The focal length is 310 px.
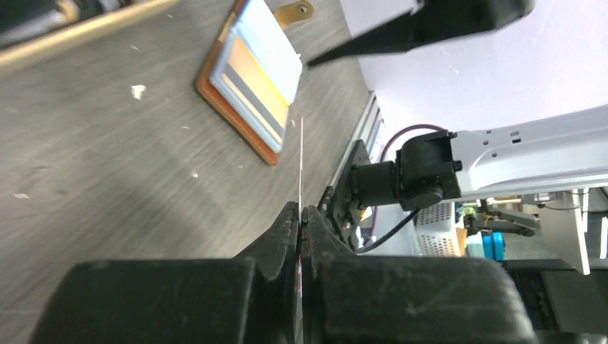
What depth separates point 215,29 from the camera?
0.256 m

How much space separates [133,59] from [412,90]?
595mm

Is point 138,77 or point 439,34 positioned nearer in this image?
point 439,34

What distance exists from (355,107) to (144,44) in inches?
16.53

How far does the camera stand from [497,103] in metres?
0.626

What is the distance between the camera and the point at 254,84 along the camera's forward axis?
10.64 inches

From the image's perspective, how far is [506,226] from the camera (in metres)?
1.223

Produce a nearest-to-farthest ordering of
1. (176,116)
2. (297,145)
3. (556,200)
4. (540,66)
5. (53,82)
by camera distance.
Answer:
(53,82) → (176,116) → (297,145) → (540,66) → (556,200)

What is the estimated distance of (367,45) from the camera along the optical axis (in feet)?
0.594

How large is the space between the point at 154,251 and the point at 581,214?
1.064 meters

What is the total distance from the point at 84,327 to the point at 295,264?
2.62 inches

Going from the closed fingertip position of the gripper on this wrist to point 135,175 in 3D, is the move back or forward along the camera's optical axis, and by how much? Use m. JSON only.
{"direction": "forward", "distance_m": 0.026}

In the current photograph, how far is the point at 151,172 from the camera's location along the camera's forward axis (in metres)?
0.184

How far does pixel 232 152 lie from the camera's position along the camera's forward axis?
0.822 ft

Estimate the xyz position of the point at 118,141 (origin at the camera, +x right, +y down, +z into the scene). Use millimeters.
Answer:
(-102, -18, 169)

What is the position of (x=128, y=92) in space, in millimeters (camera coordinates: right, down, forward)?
(-102, -48, 179)

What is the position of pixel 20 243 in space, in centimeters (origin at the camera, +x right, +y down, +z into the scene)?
(-11.7, 2.9, 12.6)

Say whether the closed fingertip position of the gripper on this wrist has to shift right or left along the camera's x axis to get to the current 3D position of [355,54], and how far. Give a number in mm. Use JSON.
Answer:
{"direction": "right", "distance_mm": 34}

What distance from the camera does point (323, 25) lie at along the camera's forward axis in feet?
1.580

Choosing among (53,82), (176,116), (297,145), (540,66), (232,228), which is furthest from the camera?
(540,66)

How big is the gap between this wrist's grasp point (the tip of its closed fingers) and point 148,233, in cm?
9.2

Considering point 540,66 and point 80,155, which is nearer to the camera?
point 80,155

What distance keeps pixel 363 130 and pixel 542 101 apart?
0.360m

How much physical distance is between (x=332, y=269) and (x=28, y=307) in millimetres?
154

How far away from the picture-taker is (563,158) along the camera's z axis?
1.056ft

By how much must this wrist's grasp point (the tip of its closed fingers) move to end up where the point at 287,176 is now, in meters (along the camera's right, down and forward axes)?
(-0.014, -0.015, 0.170)

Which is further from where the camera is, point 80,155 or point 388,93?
point 388,93
